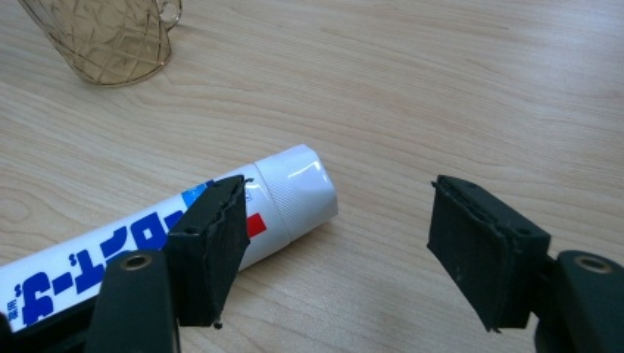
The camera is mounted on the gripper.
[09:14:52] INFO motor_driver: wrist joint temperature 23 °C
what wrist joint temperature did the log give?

23 °c

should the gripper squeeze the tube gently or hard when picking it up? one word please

gently

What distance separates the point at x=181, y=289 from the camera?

Around 6.7 cm.

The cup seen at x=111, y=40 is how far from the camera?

Around 20.8 cm.

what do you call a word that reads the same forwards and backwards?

it's called a palindrome.

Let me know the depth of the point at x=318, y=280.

Around 14.3 cm.

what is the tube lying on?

it's lying on a light wood-grain surface.

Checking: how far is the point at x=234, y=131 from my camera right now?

Around 19.8 cm.

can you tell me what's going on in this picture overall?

a white tube with blue japanese lettering lies on a light wood-grain surface, between or just behind two black gripper fingers. a see-through amber cup with a criss-cross pattern is partly visible at the top left.

